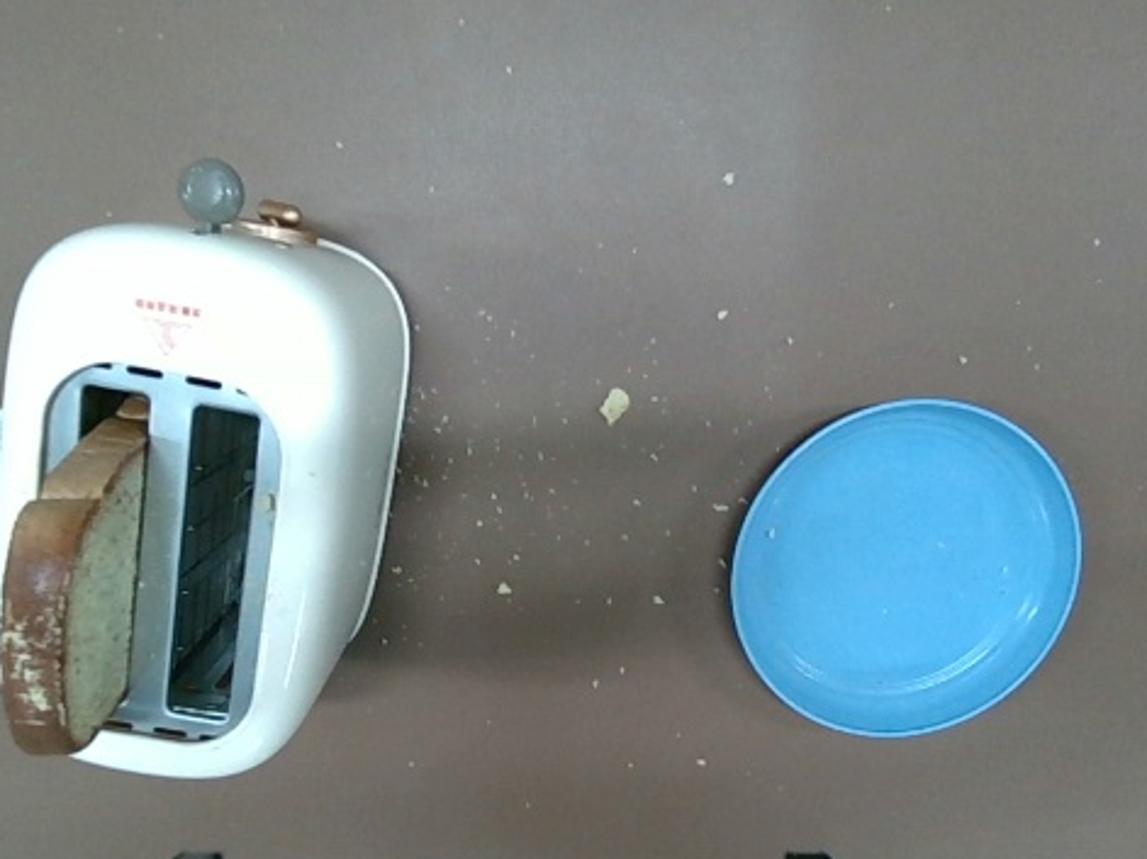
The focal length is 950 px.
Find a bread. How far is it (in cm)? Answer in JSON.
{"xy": [69, 577], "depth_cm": 29.6}
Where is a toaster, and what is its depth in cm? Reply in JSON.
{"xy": [259, 337], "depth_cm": 34.4}
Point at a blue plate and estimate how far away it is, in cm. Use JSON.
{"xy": [909, 548], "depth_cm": 54.2}
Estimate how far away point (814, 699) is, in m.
0.554
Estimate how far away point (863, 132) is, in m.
0.486
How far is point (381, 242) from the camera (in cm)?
49.2
